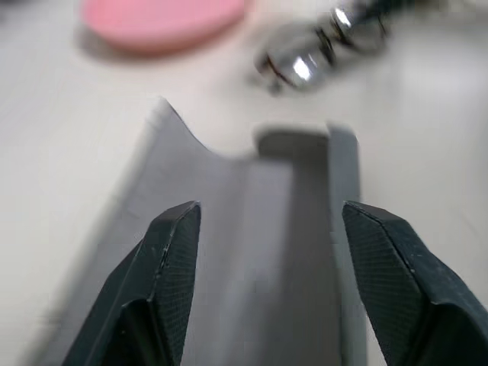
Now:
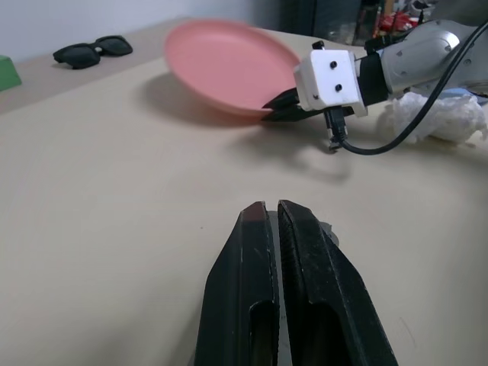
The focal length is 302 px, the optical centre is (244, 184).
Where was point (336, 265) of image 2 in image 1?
on the gripper
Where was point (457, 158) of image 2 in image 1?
[452, 23]
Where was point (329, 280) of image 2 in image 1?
on the gripper
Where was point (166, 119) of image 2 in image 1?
[110, 62]
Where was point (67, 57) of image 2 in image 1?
out of view
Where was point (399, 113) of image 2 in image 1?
out of view
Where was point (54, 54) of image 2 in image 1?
out of view
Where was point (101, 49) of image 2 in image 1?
out of view
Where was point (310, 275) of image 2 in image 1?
on the gripper
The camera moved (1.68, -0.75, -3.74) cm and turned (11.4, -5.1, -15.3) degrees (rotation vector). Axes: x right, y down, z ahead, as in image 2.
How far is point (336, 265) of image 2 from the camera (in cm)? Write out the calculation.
Same point in image 1: it moves with the camera, so can't triangulate
Depth: about 6.7 cm
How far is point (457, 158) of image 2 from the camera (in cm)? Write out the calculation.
Same point in image 1: (452, 23)
Lens distortion: small
Corrected for the turn = (452, 23) rotated by (-11.4, 5.1, 15.3) degrees = (507, 147)
Shift in x = 507 - 457 = 50 px
Pixels from centre = 507 - 244 = 263 px
Depth = (focal length * move right - pixels from centre * move ahead) / shift = (302 * 1.68 - 263 * (-3.74)) / 50 = (507.36 - (-983.62)) / 50 = 1490.98 / 50 = 29.8 cm
